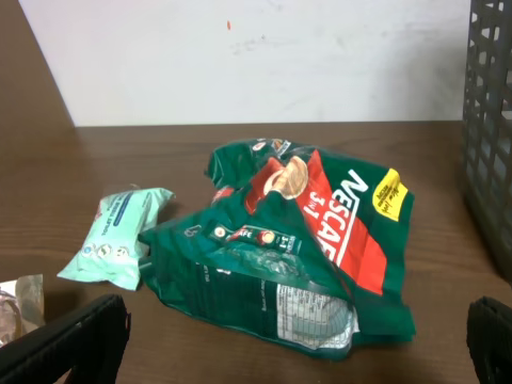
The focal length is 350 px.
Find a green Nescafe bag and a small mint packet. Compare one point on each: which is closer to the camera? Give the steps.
Green Nescafe bag: at (277, 266), depth ~ 23.3 cm
Small mint packet: at (105, 261), depth ~ 32.6 cm
Compare the depths: 23.3 < 32.6
Closer to the camera: green Nescafe bag
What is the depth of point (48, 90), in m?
0.624
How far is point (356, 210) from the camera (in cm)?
32.7
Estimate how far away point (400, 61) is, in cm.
54.8
